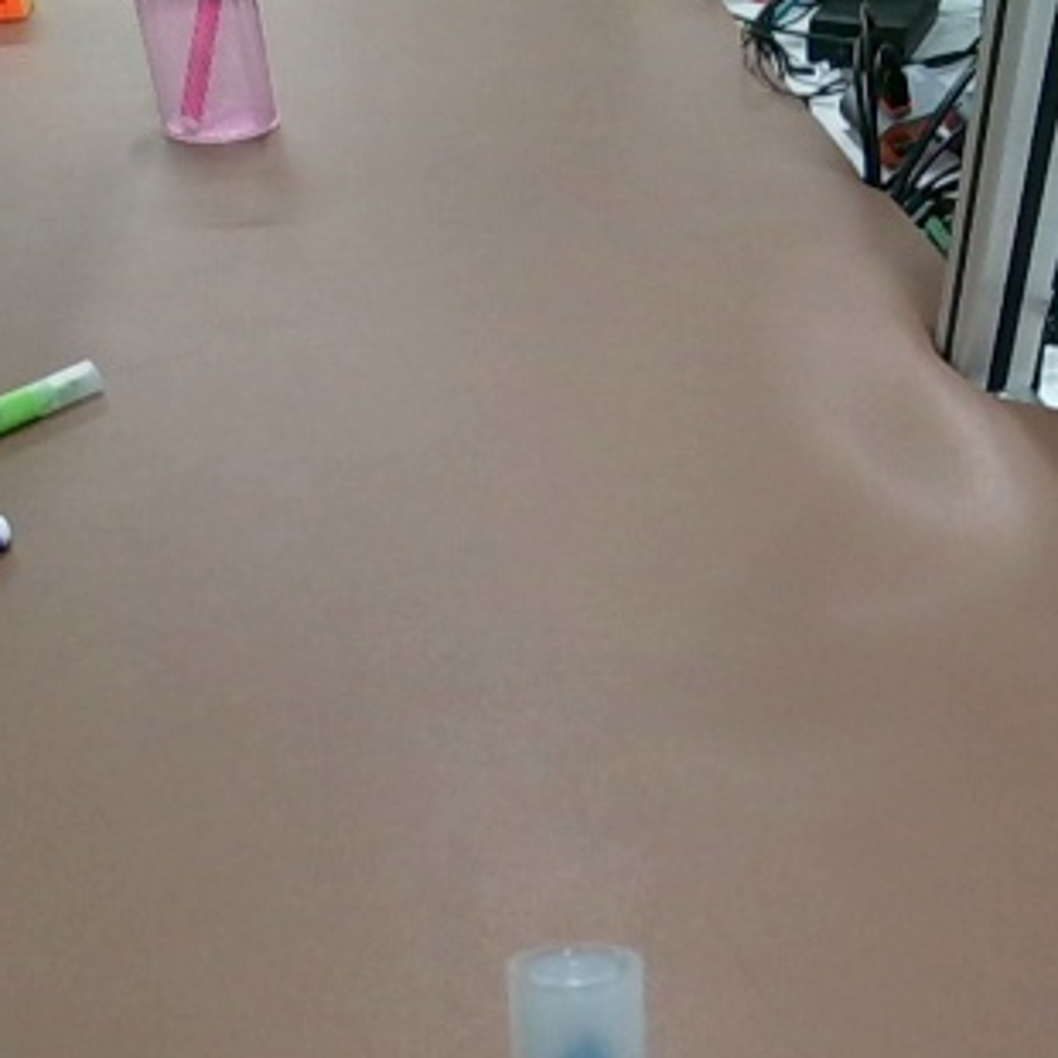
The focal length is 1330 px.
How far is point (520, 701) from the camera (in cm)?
47.9
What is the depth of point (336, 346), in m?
0.682
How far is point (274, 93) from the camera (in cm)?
98.7
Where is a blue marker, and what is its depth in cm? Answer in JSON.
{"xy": [575, 998], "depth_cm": 14.7}
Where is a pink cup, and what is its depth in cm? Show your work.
Location: (196, 25)
Edge pixels: (148, 58), (263, 42)
Apparent size = sqrt((263 - 148)**2 + (58 - 42)**2) = 116 px
Real size ~ 7.7 cm
Distance from the camera = focal length * real size / apparent size = 1330 * 7.7 / 116 = 88.3 cm
